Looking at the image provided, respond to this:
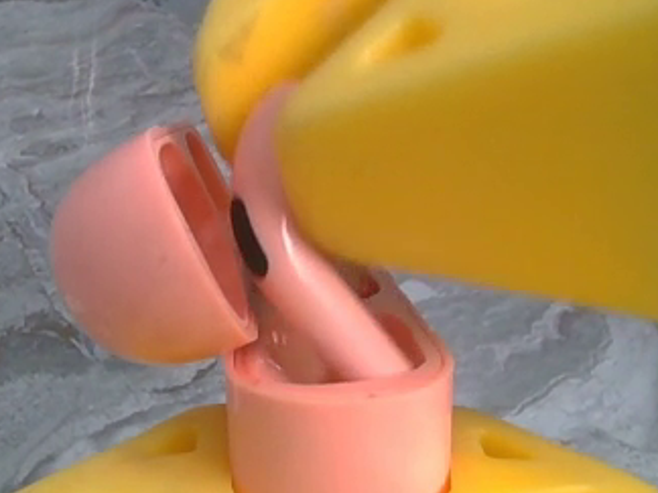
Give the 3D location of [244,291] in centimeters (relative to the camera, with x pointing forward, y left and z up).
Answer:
(7.2, 0.8, -0.4)

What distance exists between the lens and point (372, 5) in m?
0.08

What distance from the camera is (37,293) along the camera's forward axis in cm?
46.1

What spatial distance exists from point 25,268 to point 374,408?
447mm

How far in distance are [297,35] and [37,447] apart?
355 millimetres

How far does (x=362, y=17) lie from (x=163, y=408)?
1.190 ft

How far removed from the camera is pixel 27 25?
711mm

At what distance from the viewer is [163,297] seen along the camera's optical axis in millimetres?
65

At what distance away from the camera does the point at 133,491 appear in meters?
0.07

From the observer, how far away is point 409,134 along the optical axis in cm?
6.1

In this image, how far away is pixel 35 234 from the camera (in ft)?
1.64

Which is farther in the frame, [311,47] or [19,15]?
[19,15]

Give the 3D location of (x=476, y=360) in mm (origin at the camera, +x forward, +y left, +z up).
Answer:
(490, -89, -68)

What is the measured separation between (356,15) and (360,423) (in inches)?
1.63

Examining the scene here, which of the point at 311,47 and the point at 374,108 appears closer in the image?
the point at 374,108

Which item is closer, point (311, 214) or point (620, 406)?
point (311, 214)

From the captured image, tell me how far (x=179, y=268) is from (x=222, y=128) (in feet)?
0.07

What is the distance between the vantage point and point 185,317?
0.07 meters

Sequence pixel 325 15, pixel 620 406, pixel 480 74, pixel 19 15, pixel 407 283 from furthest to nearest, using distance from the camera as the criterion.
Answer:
pixel 19 15
pixel 407 283
pixel 620 406
pixel 325 15
pixel 480 74

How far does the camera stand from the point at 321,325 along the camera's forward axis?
7.0 centimetres

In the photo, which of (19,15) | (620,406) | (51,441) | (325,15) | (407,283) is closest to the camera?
(325,15)

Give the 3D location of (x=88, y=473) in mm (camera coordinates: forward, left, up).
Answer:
(75, 22, -21)
